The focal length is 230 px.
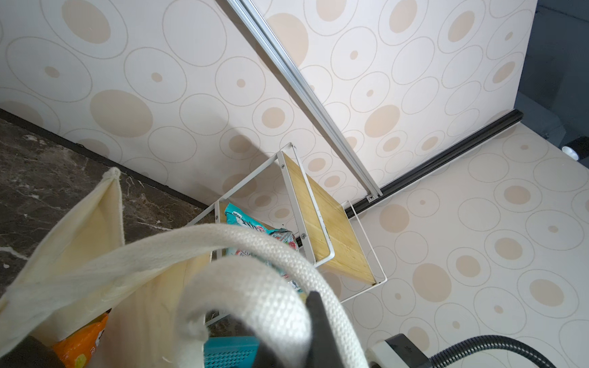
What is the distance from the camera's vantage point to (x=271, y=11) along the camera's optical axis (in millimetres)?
394

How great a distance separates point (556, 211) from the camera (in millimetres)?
615

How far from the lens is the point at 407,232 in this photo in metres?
0.799

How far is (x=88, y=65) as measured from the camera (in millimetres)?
388

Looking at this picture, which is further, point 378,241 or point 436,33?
point 378,241

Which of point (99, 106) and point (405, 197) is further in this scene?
point (405, 197)

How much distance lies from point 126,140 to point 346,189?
0.676 m

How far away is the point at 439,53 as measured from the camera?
0.525 meters

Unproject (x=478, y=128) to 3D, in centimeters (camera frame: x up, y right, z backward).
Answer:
(17.6, 62.8, -76.6)

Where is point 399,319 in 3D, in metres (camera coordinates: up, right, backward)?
(-0.395, 0.328, -0.719)

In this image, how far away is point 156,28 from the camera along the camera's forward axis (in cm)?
37.6

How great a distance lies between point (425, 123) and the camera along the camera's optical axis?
27.04 inches

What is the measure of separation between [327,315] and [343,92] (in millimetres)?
535

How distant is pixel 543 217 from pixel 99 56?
1.087 m

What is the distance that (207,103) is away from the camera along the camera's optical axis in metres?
0.492

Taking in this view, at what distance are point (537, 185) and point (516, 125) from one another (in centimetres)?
20.6

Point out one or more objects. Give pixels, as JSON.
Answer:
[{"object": "orange glossy packet", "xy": [78, 345]}]

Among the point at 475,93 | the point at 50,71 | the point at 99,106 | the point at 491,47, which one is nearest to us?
the point at 50,71
